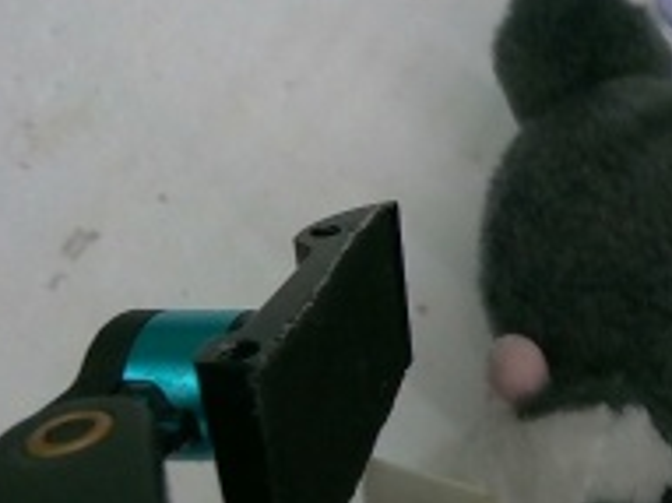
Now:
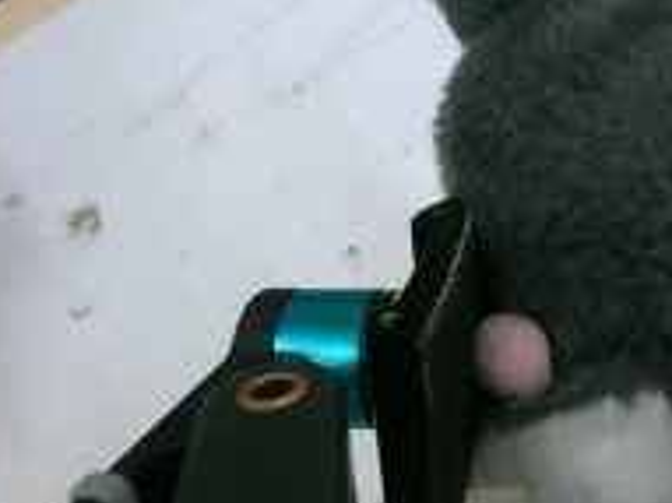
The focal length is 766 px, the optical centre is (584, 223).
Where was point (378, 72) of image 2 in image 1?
out of view
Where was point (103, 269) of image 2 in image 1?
out of view
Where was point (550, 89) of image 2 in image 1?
moved
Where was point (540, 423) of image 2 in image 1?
moved
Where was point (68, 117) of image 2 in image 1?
out of view
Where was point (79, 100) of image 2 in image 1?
out of view
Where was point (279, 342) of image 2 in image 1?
on the gripper
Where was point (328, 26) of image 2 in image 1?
out of view
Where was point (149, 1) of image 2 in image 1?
out of view
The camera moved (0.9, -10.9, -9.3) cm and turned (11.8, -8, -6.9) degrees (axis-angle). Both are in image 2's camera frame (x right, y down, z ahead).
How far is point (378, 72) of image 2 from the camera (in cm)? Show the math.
Same point in image 1: out of view, so can't triangulate
Depth ≈ 40.0 cm
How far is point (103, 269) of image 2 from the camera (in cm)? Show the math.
Same point in image 1: out of view, so can't triangulate
Depth ≈ 36.7 cm
